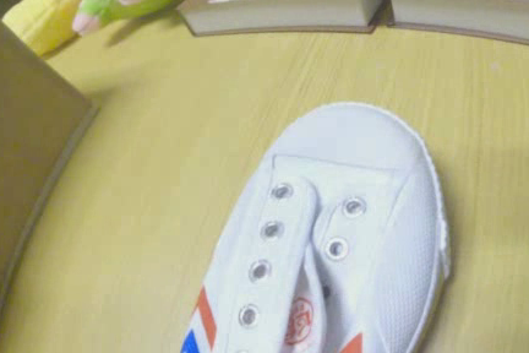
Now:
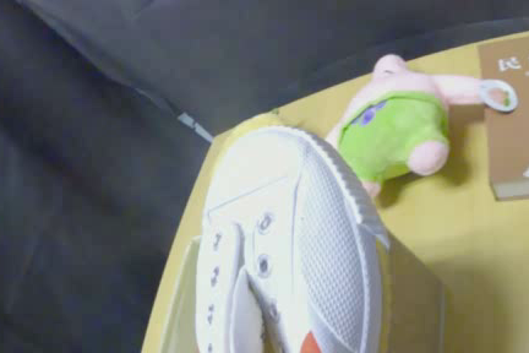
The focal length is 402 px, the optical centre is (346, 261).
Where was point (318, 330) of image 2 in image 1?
moved
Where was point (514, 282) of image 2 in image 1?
[148, 116]
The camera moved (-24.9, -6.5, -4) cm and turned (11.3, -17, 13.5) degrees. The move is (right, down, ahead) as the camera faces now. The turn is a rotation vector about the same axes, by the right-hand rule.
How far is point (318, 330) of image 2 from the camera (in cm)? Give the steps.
Same point in image 1: it moved, so can't triangulate
Depth ≈ 12.3 cm
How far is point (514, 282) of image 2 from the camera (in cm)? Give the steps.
Same point in image 1: (148, 116)
Lens distortion: too large to triangulate
Depth ≈ 36.4 cm
